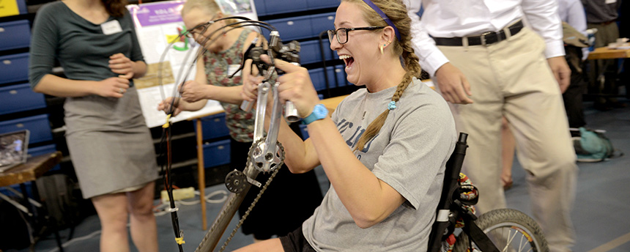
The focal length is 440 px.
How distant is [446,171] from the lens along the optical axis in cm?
120

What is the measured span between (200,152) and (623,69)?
19.5ft

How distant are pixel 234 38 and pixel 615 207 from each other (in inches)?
96.7

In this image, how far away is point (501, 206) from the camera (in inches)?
74.6

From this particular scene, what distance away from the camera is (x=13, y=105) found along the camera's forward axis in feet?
12.1

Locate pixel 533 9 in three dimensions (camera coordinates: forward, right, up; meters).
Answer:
(1.88, 0.93, 0.49)

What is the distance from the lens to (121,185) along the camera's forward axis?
6.31 feet

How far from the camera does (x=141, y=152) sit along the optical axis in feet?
6.77

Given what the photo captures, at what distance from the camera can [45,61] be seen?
5.97 ft

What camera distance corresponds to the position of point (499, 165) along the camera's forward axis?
187 centimetres

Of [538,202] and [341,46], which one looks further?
[538,202]

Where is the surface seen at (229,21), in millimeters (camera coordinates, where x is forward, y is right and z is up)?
(2170, -419, 513)

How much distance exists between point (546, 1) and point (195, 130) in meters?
3.31

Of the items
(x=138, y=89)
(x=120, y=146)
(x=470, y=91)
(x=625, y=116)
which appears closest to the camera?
(x=470, y=91)

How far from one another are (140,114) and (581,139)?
3422mm

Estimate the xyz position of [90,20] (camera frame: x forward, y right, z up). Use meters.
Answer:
(1.88, -0.96, 0.45)

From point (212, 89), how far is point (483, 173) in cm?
120

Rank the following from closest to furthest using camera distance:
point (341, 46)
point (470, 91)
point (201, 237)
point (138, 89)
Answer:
point (341, 46) < point (470, 91) < point (201, 237) < point (138, 89)

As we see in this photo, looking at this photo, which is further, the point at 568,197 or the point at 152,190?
the point at 152,190

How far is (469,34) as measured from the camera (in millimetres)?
1758

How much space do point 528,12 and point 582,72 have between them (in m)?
2.77

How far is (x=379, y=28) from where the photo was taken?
1.18 metres

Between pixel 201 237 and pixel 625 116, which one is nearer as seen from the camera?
pixel 201 237
